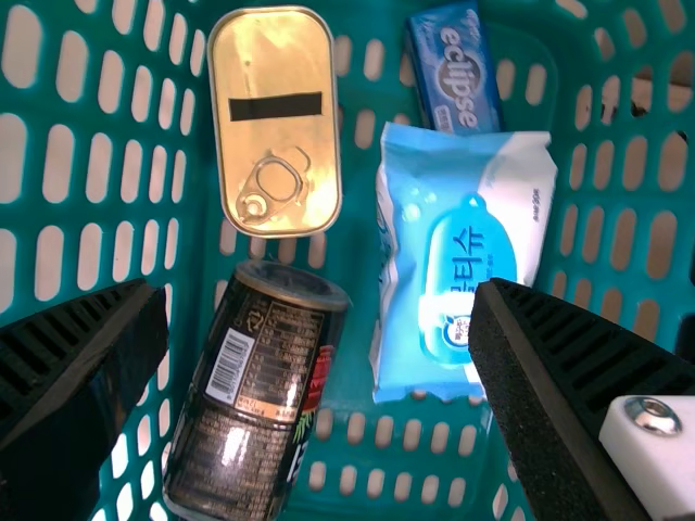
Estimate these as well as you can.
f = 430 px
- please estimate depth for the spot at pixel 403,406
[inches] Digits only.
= 10.4
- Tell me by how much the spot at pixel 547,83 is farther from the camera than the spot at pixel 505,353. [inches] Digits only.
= 5.7
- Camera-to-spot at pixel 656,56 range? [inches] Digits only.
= 6.7
